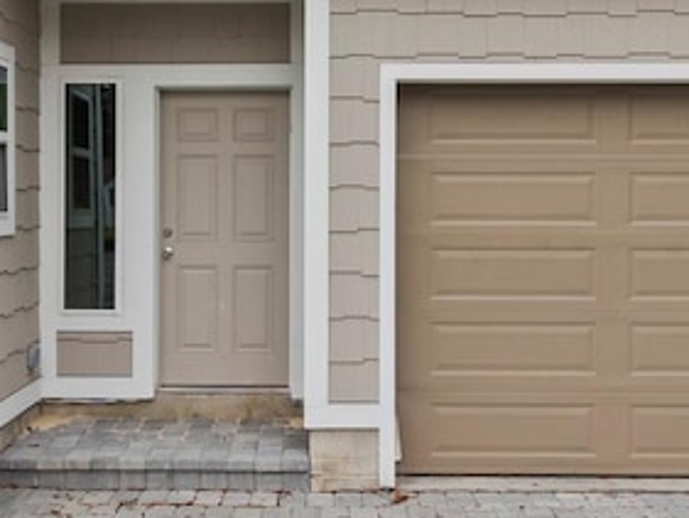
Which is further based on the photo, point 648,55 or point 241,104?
point 241,104

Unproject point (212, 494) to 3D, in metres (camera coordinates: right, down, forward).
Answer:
(-0.66, 1.17, 4.44)

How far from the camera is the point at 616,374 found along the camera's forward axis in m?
4.68

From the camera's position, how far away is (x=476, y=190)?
15.3 ft

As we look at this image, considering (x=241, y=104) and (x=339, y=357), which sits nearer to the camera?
(x=339, y=357)

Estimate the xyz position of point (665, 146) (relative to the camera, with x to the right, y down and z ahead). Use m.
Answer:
(1.69, -0.60, 4.61)

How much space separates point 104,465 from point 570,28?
3239 millimetres

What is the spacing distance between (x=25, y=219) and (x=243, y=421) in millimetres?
1725

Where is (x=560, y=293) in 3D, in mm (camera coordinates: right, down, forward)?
(1135, 174, 4662)

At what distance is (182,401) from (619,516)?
8.33 ft

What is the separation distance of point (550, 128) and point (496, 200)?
0.47 m

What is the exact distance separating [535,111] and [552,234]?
654 mm

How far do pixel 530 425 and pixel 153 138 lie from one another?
2706 millimetres

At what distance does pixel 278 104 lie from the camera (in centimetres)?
524

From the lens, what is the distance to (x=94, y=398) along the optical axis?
526 cm

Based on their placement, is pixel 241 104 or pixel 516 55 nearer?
pixel 516 55

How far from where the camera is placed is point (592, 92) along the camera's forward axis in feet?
15.1

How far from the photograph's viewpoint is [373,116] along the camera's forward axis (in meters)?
4.41

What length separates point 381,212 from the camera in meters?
4.44

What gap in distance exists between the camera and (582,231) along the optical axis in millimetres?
4645

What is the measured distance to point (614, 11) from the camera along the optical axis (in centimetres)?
439
